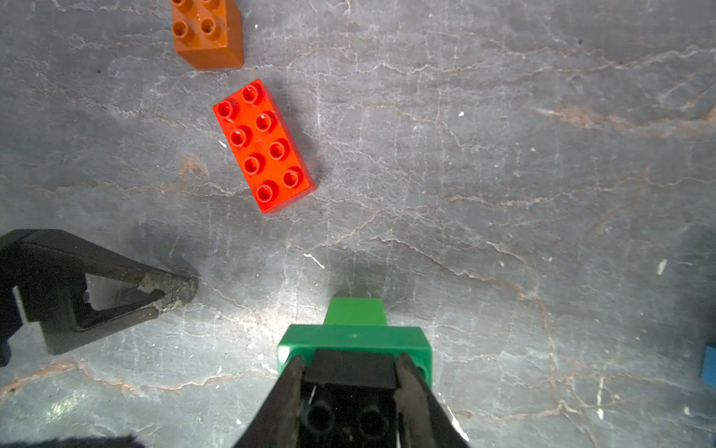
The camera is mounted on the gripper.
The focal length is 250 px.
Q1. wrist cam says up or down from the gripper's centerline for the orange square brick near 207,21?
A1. Up

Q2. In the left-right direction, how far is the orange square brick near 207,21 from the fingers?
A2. 81 mm left

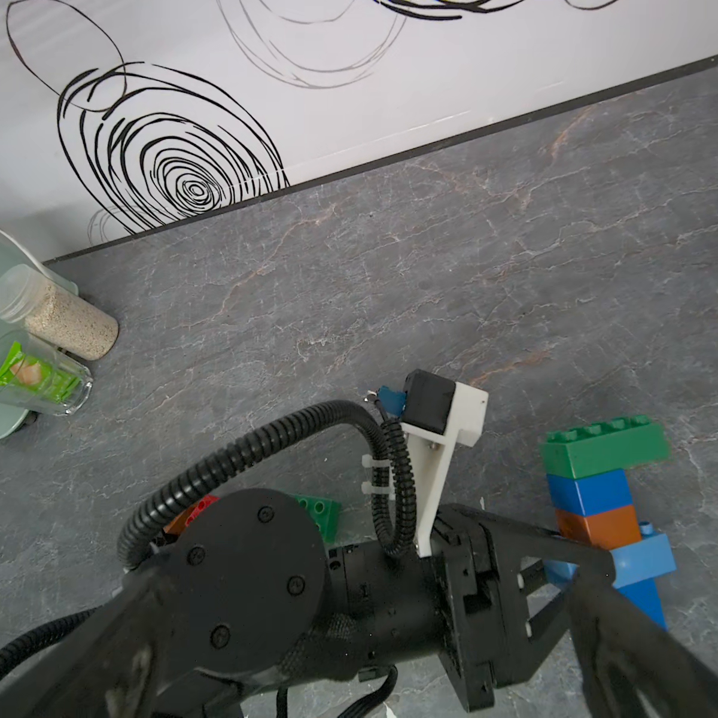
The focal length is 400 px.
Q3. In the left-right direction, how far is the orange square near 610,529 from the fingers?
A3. 139 mm right

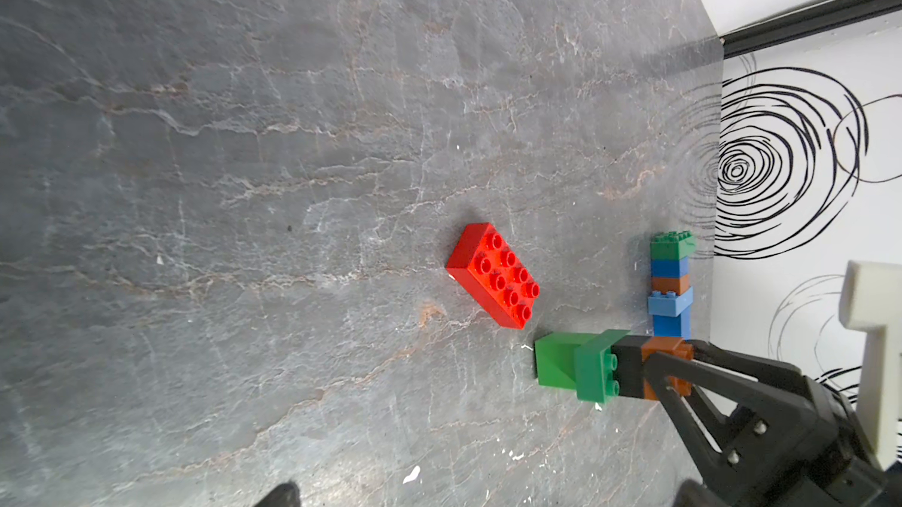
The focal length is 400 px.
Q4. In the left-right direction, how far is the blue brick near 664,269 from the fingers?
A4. 211 mm right

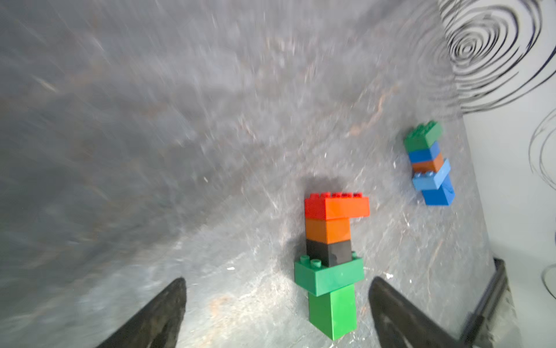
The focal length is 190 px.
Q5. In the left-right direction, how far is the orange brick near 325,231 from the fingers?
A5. 45 mm right

